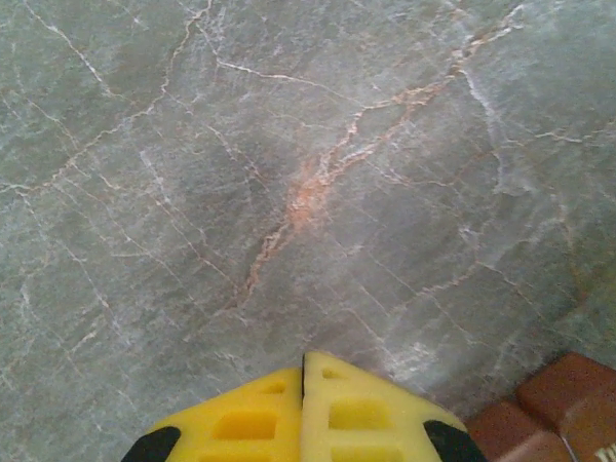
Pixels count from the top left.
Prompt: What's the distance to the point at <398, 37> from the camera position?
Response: Approx. 0.117m.

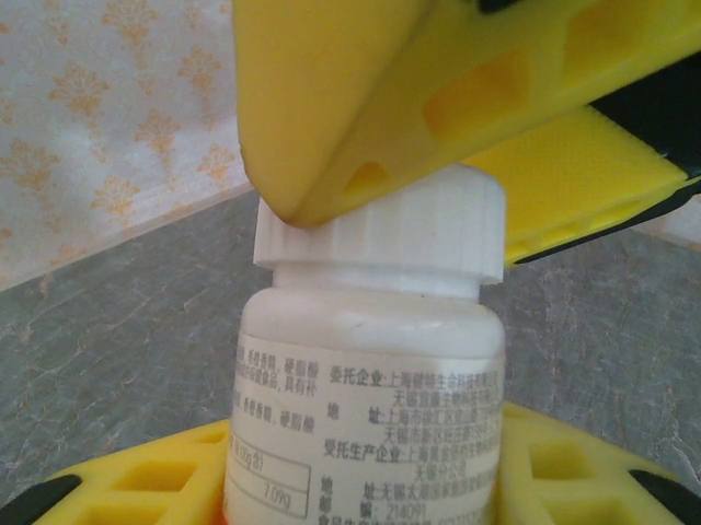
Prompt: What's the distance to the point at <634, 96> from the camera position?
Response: Approx. 0.087m.

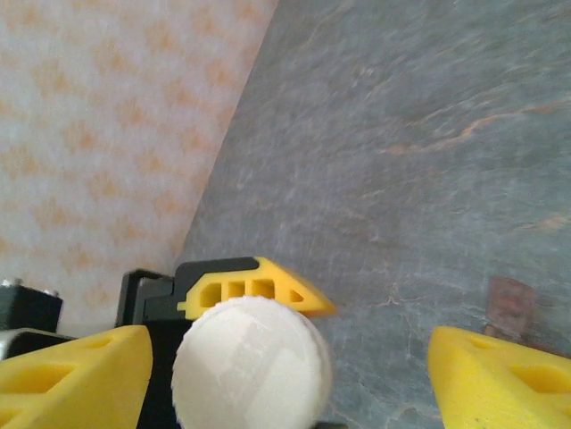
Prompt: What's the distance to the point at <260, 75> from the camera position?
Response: Approx. 0.634m.

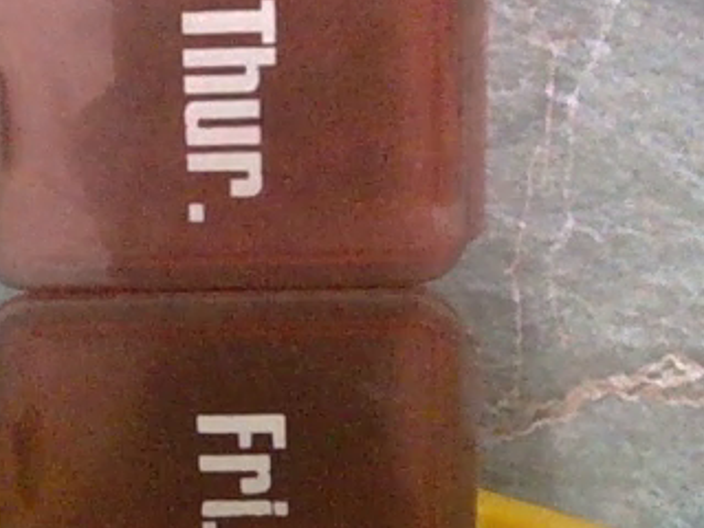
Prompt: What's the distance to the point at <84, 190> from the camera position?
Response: Approx. 0.064m.

